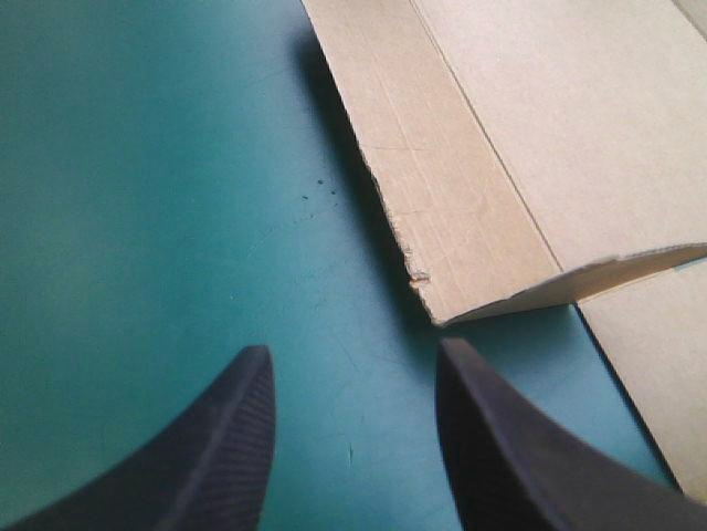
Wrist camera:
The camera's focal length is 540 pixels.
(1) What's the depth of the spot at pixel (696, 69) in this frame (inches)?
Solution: 14 in
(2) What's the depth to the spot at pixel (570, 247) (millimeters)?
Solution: 300 mm
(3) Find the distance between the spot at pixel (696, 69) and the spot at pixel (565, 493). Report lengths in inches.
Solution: 15 in
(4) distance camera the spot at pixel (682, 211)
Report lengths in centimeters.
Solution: 31 cm
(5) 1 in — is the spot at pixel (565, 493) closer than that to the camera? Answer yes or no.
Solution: no
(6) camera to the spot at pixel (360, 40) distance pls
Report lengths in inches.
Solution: 14 in
